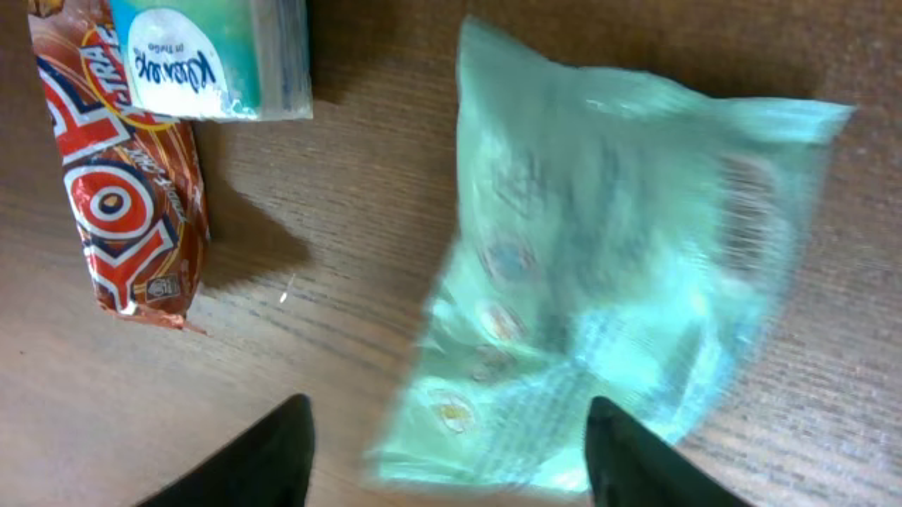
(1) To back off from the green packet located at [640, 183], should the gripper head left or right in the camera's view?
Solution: Left.
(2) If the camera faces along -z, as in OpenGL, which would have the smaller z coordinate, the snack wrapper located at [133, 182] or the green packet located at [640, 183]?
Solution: The snack wrapper.
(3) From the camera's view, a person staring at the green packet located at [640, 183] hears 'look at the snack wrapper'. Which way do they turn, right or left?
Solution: Left.
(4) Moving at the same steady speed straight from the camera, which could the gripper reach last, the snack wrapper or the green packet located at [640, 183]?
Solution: The snack wrapper.
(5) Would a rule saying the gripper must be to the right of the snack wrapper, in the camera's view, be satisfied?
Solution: Yes.
